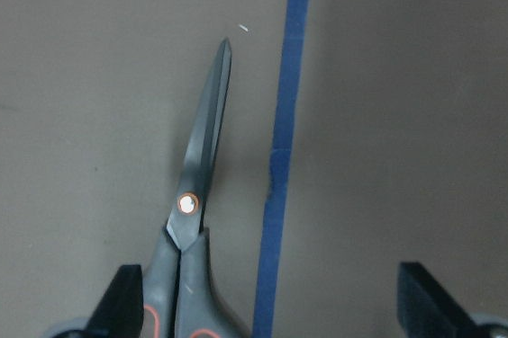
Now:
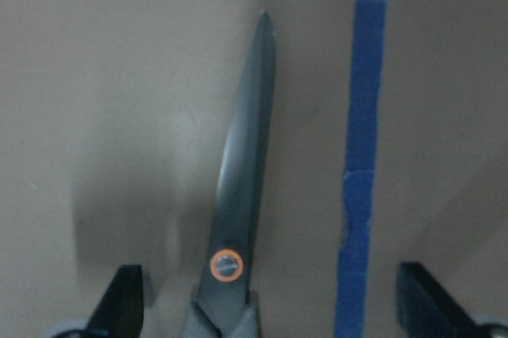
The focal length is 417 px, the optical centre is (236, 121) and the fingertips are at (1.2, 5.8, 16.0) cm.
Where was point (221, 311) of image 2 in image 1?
[182, 235]
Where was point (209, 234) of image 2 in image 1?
[178, 181]
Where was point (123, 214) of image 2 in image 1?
[125, 166]
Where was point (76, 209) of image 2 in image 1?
[94, 160]
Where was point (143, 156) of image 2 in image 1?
[141, 128]
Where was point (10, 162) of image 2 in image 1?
[54, 124]
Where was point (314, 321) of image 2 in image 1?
[246, 252]
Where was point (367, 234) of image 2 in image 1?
[285, 193]
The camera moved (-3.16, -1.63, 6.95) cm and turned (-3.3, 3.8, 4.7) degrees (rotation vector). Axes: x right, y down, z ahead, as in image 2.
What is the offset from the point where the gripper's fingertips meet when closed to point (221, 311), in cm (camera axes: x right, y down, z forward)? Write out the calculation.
Match in image 1: (182, 235)
Lens distortion: small
With the camera's turn undone = (182, 235) rotated by (3.3, -3.8, -4.7) degrees = (163, 216)
Disparity in y = 216 − 311 = -95 px
Pixels from centre = 216 − 121 = 95 px
Depth = (focal length × move down − pixels from centre × move ahead) / disparity = (417 × (-1.63) − 95 × 6.95) / (-95) = (-679.71 − 660.25) / (-95) = -1339.96 / (-95) = 14.1 cm
Right of the camera = (x − centre x) × depth / focal length = (221 − 236) × 14.1 / 417 = -0.5 cm
Down from the camera = (y − centre y) × depth / focal length = (311 − 121) × 14.1 / 417 = 6.4 cm
Offset = (right, down, depth) − fingertips = (-0.5, 6.4, 14.1) − (1.2, 5.8, 16.0) = (-1.7, 0.6, -1.9) cm
If I closed now, would that point be between the fingertips? yes
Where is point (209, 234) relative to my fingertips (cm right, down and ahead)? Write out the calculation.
Match in image 1: (178, 181)
Lens distortion: small
With the camera's turn undone = (178, 181) rotated by (3.3, -3.8, -4.7) degrees = (154, 163)
Disparity in y = 163 − 234 = -71 px
Pixels from centre = 163 − 121 = 42 px
Depth = (focal length × move down − pixels from centre × move ahead) / disparity = (417 × (-1.63) − 42 × 6.95) / (-71) = (-679.71 − 291.9) / (-71) = -971.61 / (-71) = 13.7 cm
Right of the camera = (x − centre x) × depth / focal length = (209 − 236) × 13.7 / 417 = -0.9 cm
Down from the camera = (y − centre y) × depth / focal length = (234 − 121) × 13.7 / 417 = 3.7 cm
Offset = (right, down, depth) − fingertips = (-0.9, 3.7, 13.7) − (1.2, 5.8, 16.0) = (-2.1, -2.1, -2.3) cm
If I closed now, would that point be between the fingertips? no
